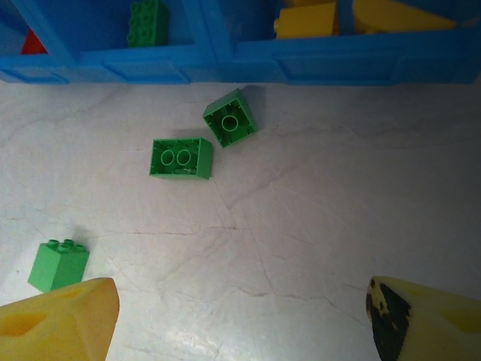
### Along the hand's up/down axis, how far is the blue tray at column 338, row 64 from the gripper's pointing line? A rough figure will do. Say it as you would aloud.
fifty-eight millimetres up

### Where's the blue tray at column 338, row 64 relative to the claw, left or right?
right

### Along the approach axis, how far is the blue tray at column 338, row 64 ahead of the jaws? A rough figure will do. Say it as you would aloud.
one hundred twenty-three millimetres

